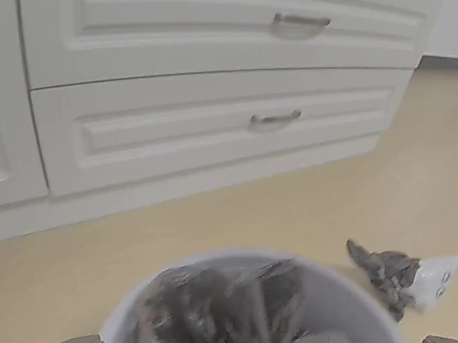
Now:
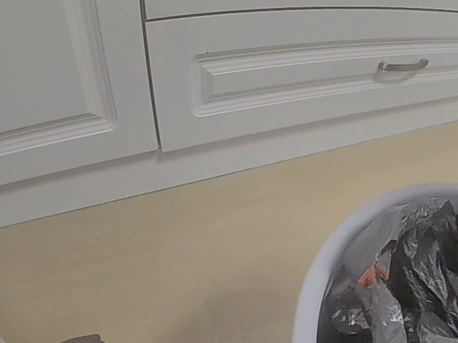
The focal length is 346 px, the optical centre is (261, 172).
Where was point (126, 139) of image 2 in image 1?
[19, 187]
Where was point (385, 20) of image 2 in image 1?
[254, 80]
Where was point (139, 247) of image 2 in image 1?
[32, 281]
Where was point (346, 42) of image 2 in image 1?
[217, 100]
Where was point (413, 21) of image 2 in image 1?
[283, 78]
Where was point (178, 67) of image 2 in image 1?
[62, 126]
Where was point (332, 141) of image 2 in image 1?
[213, 183]
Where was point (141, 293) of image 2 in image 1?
[33, 322]
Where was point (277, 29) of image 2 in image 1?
[149, 92]
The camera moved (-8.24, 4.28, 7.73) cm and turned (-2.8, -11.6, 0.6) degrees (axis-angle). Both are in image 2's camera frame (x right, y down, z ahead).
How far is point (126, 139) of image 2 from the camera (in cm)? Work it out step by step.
Same point in image 1: (19, 187)
Lens distortion: too large to triangulate
Depth ≈ 42.9 cm
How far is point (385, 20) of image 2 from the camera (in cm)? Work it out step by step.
Same point in image 1: (254, 80)
Lens distortion: too large to triangulate
Depth ≈ 46.5 cm
